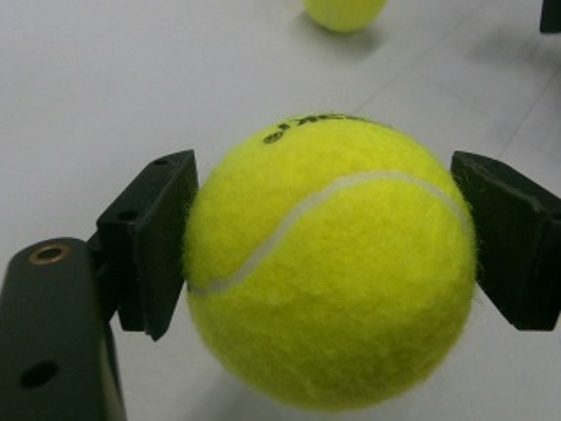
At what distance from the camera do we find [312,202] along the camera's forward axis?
2.83 inches

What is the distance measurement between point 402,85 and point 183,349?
0.23 metres

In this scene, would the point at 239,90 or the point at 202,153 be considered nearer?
the point at 202,153

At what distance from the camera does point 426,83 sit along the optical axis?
284 mm

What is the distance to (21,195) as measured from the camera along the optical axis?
186 mm

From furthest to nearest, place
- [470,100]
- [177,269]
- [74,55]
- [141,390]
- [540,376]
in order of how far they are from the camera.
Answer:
1. [470,100]
2. [74,55]
3. [540,376]
4. [141,390]
5. [177,269]

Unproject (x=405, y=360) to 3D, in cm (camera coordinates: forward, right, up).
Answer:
(7.3, 2.5, -2.9)

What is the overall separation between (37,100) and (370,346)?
0.757ft

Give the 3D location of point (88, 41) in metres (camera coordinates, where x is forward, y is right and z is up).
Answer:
(0.252, -0.125, 0.110)

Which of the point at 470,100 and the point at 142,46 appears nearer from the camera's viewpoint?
the point at 142,46

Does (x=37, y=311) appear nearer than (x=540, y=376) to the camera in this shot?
Yes

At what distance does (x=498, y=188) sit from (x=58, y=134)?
21.2 cm

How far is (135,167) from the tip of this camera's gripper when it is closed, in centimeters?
13.1

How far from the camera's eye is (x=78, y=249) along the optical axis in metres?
0.08

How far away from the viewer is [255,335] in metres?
0.07

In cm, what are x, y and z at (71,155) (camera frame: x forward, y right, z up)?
(20.3, -10.9, 2.9)

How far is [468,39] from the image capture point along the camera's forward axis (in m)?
0.33

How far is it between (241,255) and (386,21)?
0.32 meters

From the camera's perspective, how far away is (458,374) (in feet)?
0.55

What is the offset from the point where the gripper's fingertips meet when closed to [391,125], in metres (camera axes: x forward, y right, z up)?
(0.146, 0.066, 0.053)

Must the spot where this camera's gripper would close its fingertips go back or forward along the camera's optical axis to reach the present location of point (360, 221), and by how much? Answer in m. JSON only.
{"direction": "back", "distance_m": 0.037}

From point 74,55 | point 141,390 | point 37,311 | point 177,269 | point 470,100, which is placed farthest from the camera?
point 470,100

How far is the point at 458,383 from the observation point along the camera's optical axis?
0.17 meters

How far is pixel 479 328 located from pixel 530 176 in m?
0.12

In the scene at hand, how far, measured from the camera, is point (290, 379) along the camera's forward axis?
7.6cm

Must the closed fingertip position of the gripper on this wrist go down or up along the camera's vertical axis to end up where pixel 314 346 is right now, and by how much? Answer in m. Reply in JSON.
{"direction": "down", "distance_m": 0.030}

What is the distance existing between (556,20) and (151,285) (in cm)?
28.6
